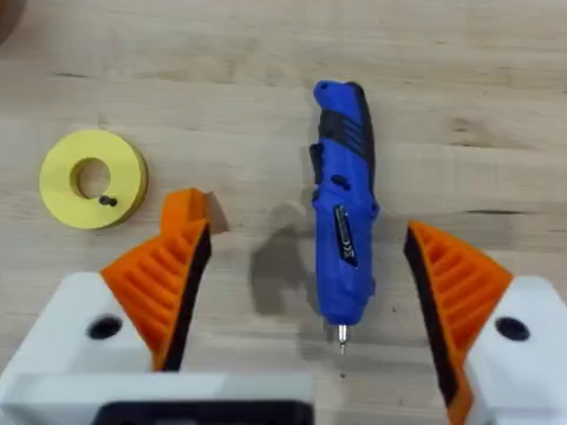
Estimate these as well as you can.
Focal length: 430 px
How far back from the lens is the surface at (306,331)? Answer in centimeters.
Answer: Roughly 38 cm.
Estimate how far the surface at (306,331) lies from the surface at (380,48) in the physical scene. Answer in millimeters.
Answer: 269 mm or so.
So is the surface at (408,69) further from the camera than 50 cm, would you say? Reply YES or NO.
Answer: NO.
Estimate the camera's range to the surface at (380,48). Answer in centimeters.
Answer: Around 40 cm.
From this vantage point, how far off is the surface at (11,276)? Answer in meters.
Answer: Roughly 0.40 m from the viewpoint.
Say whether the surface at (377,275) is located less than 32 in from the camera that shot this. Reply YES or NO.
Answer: YES.
